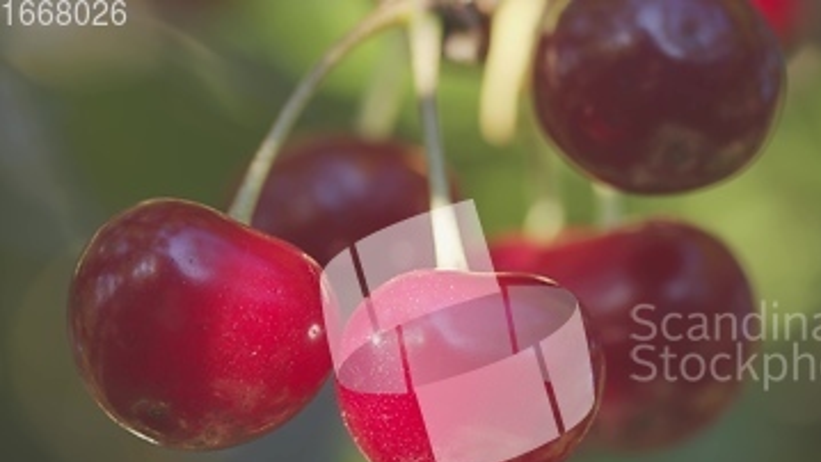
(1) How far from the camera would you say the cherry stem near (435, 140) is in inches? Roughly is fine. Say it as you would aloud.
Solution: Eight inches
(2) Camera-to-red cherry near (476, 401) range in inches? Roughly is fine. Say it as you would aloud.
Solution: Eight inches
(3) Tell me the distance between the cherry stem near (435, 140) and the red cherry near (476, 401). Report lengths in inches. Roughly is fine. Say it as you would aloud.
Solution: One inch
